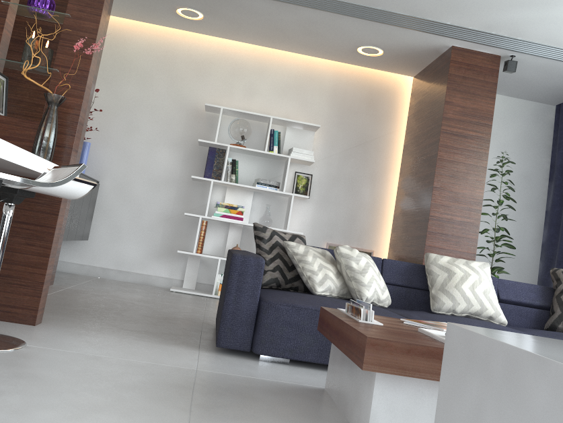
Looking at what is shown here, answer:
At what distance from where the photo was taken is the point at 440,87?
5.26 meters

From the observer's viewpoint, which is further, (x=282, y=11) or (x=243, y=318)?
(x=282, y=11)

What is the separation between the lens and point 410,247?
5.37 meters

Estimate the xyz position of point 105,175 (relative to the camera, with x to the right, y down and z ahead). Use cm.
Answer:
(-173, -36, 588)

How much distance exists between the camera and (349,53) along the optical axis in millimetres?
5769

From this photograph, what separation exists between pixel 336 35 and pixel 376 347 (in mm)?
4074

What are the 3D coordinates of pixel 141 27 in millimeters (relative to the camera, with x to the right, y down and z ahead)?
(-1428, -1876, 5986)

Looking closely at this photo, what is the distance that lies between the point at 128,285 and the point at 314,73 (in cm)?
282

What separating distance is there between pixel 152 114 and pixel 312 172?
67.9 inches

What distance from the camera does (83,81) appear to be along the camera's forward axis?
2995 mm

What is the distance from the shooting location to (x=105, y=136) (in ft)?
19.4

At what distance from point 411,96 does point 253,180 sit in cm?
186

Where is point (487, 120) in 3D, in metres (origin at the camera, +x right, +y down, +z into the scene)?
(1.80, -0.80, 5.12)

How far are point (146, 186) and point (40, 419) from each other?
4.40 metres

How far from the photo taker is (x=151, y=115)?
5961mm

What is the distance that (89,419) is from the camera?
1.71m

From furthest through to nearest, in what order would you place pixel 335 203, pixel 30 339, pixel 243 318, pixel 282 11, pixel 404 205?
pixel 335 203, pixel 404 205, pixel 282 11, pixel 243 318, pixel 30 339

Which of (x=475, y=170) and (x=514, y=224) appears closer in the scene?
(x=475, y=170)

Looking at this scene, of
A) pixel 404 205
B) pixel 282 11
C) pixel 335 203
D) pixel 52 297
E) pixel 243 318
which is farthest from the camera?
pixel 335 203

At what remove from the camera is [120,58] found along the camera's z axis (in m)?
5.95

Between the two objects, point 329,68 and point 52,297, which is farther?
point 329,68

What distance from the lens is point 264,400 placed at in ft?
7.34

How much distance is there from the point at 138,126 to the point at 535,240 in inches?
168
